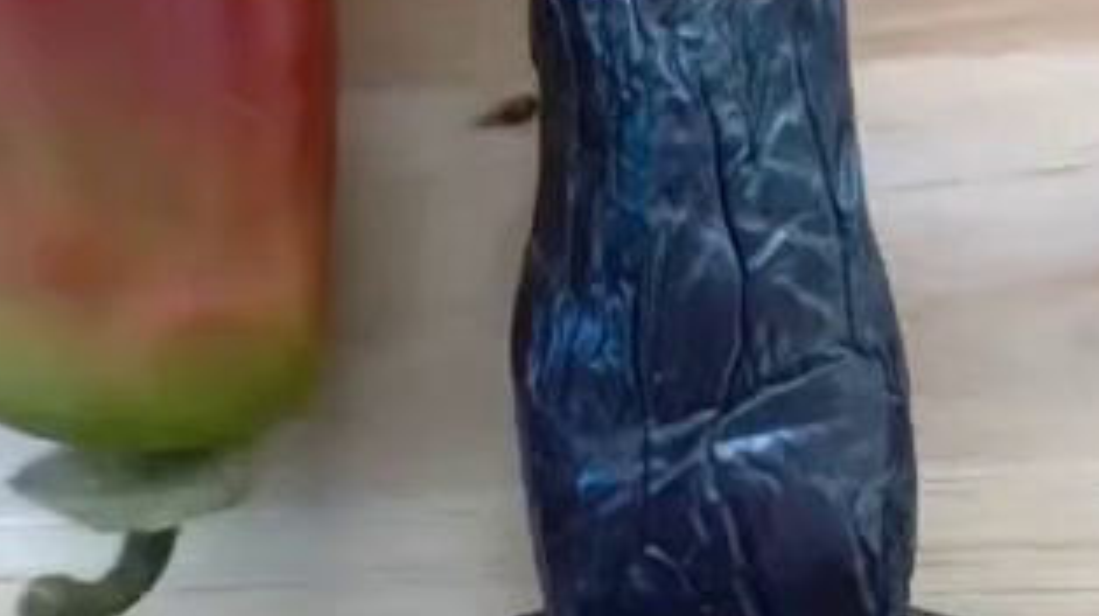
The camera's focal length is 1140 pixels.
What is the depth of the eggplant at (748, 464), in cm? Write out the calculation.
Physical size: about 2.9 cm
Edge pixels: (527, 479), (911, 453)
Size in the image = sqrt((911 - 527)^2 + (479 - 453)^2) = 385 px
Distance = focal length * physical size / size in the image = 1140 * 2.9 / 385 = 8.6 cm
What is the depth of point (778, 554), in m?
0.084
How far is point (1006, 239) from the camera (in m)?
0.125
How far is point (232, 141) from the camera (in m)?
0.092
